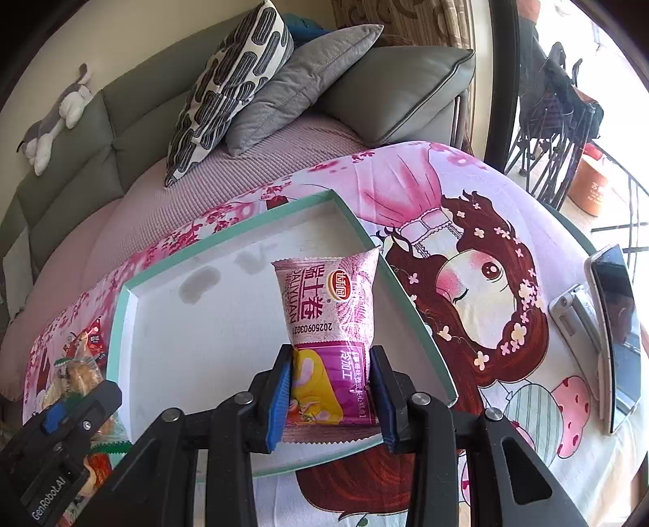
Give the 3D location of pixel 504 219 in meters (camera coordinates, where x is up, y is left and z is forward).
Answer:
(0.075, -0.196, 0.221)

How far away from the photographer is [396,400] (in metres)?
0.077

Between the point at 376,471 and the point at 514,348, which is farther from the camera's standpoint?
the point at 514,348

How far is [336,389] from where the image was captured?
0.317 feet

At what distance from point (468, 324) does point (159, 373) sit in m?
0.284

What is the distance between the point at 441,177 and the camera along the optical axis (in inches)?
11.01

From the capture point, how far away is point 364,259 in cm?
12.9

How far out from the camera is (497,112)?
538 millimetres

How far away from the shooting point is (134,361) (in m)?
0.208

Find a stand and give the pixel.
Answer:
(580, 328)

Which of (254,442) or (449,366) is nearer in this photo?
(254,442)

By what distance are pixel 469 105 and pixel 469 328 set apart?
1.701 ft

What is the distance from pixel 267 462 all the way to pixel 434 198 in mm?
305

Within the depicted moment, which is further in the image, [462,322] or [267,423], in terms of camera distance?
[462,322]

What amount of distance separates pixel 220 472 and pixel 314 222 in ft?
0.820

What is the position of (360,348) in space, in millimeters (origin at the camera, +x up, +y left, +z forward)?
(-27, -14, 106)

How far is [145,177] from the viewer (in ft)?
1.918

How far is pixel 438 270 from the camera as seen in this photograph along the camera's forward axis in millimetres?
205
